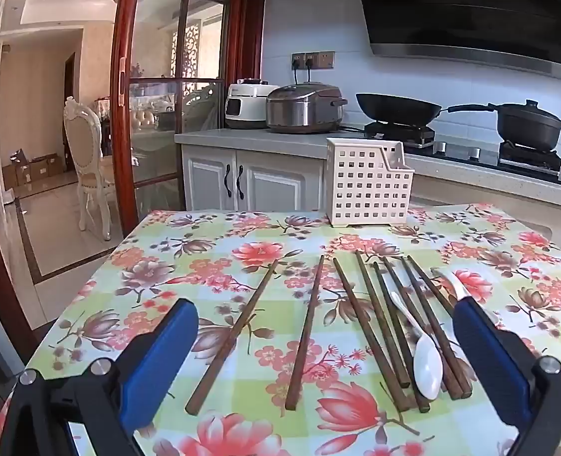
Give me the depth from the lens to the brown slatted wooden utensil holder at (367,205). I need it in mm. I don't see any brown slatted wooden utensil holder in this image.
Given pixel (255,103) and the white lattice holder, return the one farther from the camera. pixel (255,103)
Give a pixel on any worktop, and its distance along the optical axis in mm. (136,286), 358 millimetres
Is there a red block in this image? no
